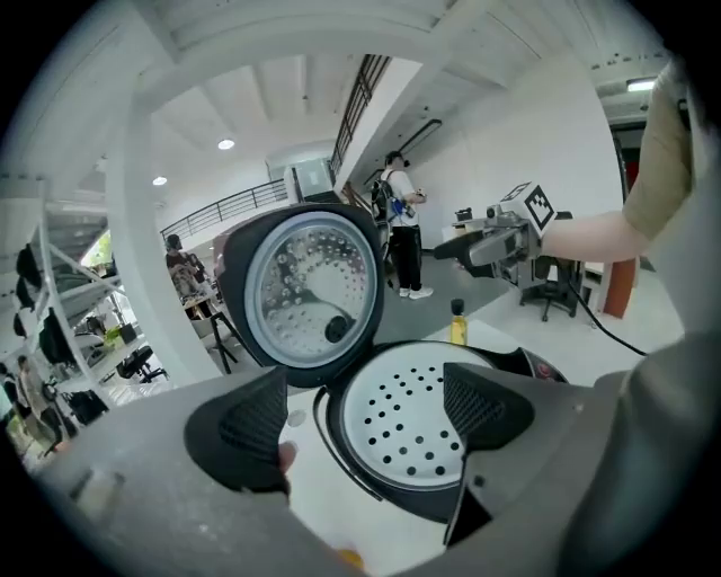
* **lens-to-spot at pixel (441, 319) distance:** 1.48 m.
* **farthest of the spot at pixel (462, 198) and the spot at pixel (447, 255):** The spot at pixel (462, 198).
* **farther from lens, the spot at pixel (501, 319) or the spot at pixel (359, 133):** The spot at pixel (359, 133).
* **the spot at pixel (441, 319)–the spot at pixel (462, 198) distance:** 2.31 m.
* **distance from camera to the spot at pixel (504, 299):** 1.46 m.
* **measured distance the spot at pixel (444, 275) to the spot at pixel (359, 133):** 2.85 m.
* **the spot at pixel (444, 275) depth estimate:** 2.44 m.
